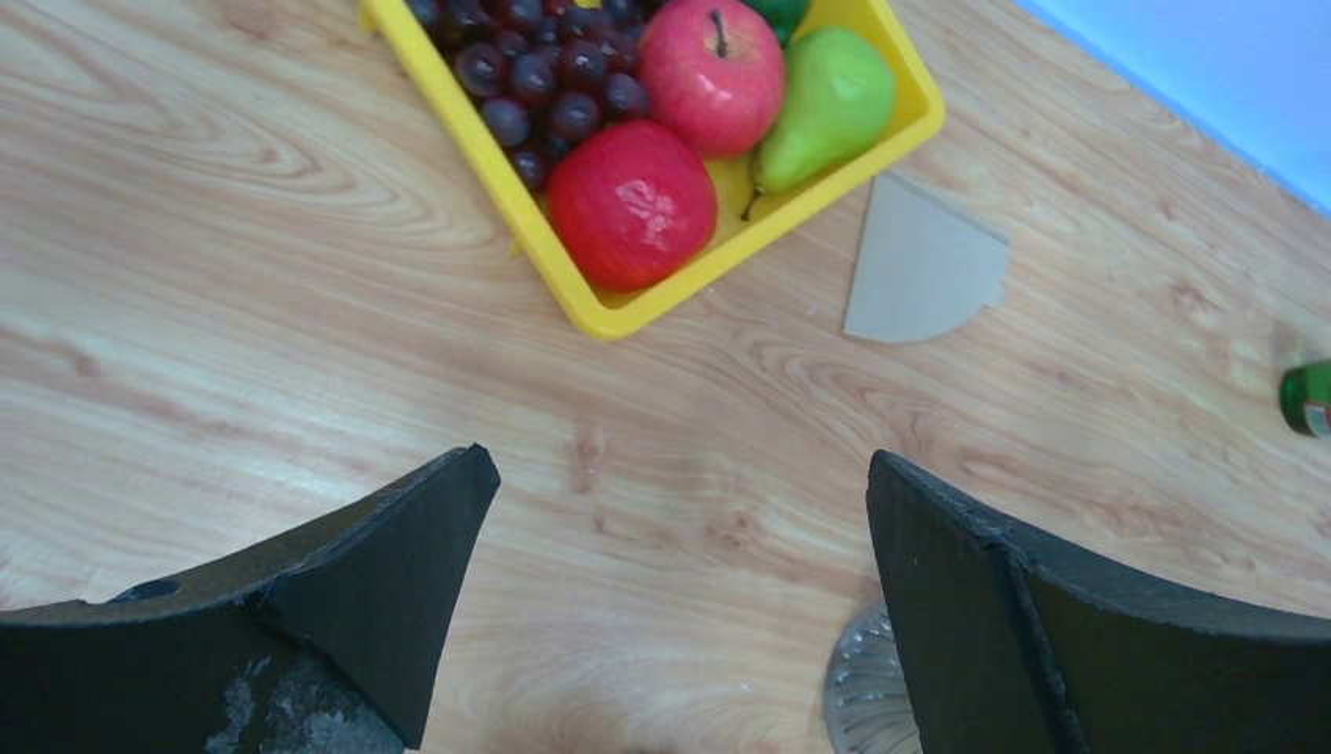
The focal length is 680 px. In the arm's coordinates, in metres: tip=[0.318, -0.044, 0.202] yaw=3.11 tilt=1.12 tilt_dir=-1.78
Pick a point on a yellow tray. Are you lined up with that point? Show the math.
Yellow tray: at (612, 314)
Where the gripper would land if it went straight down: (532, 489)
Error right in the picture ~ 0.020 m
Error up in the picture ~ 0.072 m
Picture right, in the arm's axes = (cos(yaw), sin(yaw)) = (cos(3.11), sin(3.11)) = (-1.000, 0.032)
Picture up, in the arm's axes = (-sin(yaw), cos(yaw)) = (-0.032, -1.000)
Move = error right * picture right + error up * picture up = 0.020 * (-1.000, 0.032) + 0.072 * (-0.032, -1.000) = (-0.022, -0.071) m
Goal = tip + move = (0.318, -0.044) + (-0.022, -0.071) = (0.296, -0.115) m
Distance to move = sqrt((-0.022)**2 + (-0.071)**2) = 0.074 m
Lined up (within 0.02 m)? 0.074 >= 0.02, so no
